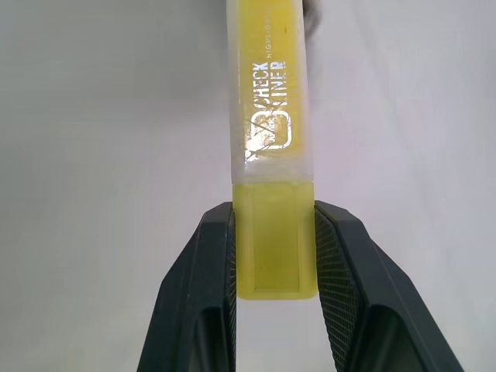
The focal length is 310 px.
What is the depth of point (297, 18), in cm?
9.5
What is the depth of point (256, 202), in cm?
8.9
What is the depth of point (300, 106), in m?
0.093
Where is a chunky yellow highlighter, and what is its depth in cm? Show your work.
Position in the image: (271, 150)
Opposite edges: (231, 150), (310, 147)
Apparent span = √((310 - 231)² + (150 - 147)²) = 79 px
Real span ≈ 2.4 cm
Depth = focal length × real span / apparent span = 310 × 2.4 / 79 = 9.4 cm
